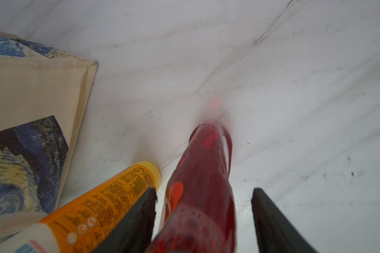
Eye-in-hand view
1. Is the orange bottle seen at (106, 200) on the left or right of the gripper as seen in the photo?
Left.
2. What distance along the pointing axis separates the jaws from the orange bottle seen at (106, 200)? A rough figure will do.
About 3 cm.
